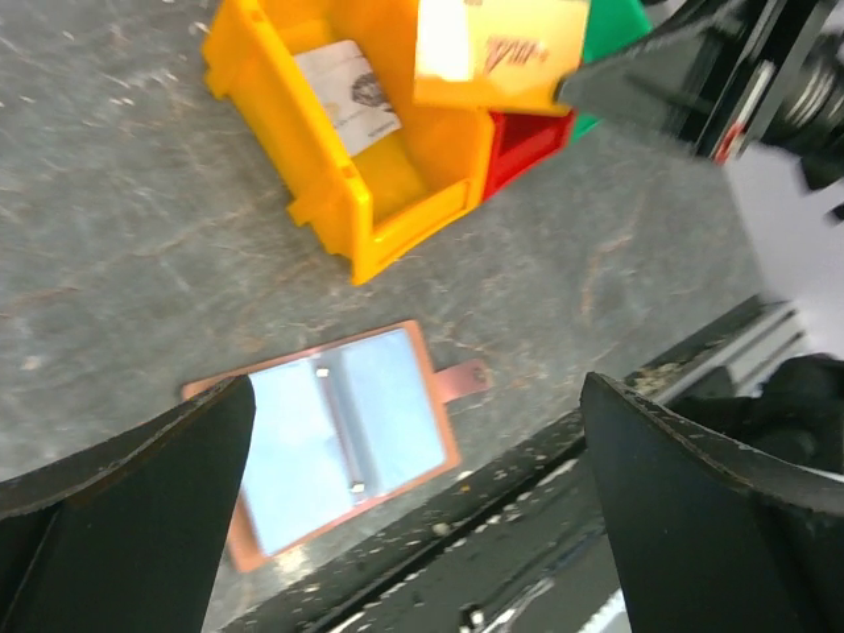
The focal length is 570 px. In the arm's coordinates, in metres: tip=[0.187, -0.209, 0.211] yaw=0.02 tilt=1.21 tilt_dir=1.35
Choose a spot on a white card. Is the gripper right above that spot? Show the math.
White card: pixel (335, 69)
Where the gripper would land: (221, 433)
Gap right in the picture: about 0.046 m
Gap up in the picture: about 0.236 m
Picture right, in the arm's axes = (cos(yaw), sin(yaw)) = (cos(0.02), sin(0.02)) = (1.000, 0.020)
Picture up, in the arm's axes = (-sin(yaw), cos(yaw)) = (-0.020, 1.000)
Move = gap right * picture right + gap up * picture up = 0.046 * (1.000, 0.020) + 0.236 * (-0.020, 1.000) = (0.041, 0.237) m
New position = tip + move = (0.187, -0.209) + (0.041, 0.237) = (0.228, 0.028) m
Length of the move = sqrt(0.041^2 + 0.237^2) = 0.241 m
Lined up (within 0.02 m)? 0.241 >= 0.02, so no
